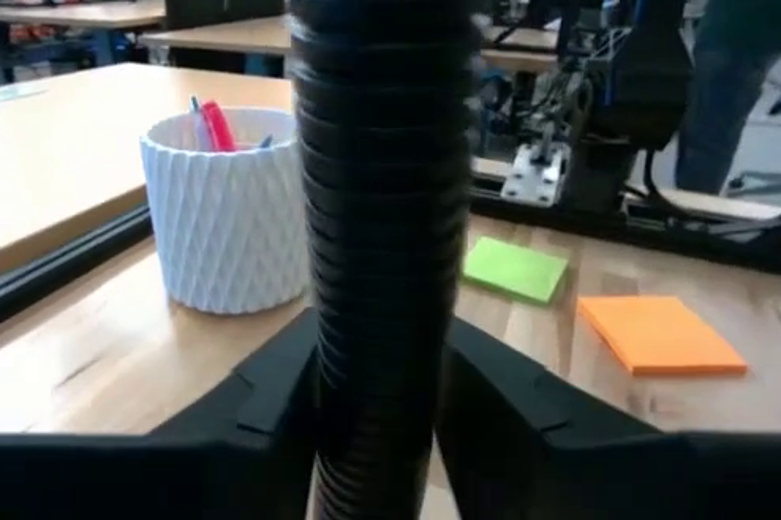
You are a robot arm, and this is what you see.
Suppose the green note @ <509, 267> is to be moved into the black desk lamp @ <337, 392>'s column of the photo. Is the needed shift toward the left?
yes
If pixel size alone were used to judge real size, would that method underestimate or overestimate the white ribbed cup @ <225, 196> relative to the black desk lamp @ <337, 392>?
underestimate
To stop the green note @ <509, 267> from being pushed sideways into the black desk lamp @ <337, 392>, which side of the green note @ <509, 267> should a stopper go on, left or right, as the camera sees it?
left
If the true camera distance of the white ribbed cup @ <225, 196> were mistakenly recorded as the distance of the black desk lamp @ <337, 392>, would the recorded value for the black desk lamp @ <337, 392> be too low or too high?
too high
